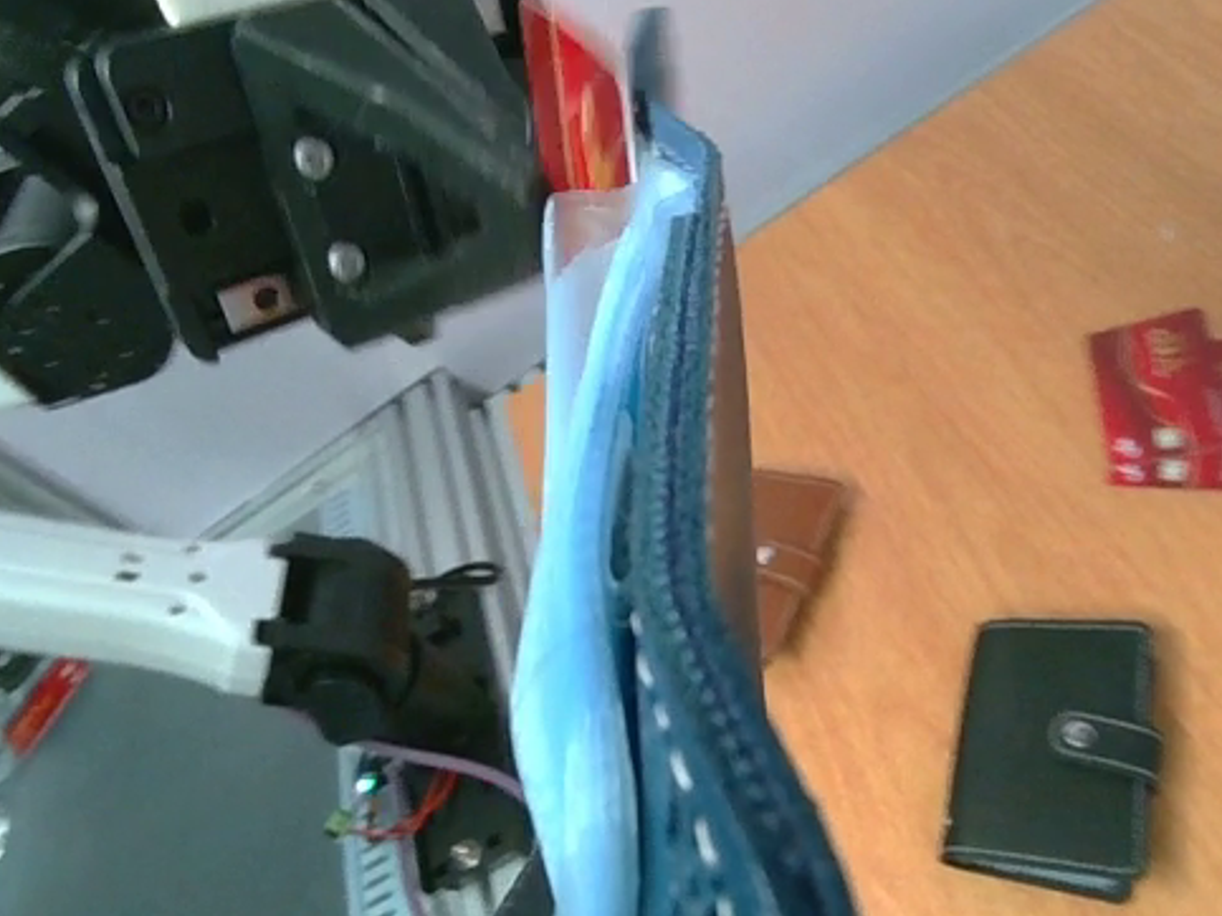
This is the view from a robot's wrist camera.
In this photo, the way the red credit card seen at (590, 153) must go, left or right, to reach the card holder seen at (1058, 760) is right.
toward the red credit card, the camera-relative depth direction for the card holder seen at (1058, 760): closer
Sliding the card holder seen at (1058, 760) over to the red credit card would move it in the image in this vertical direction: up.
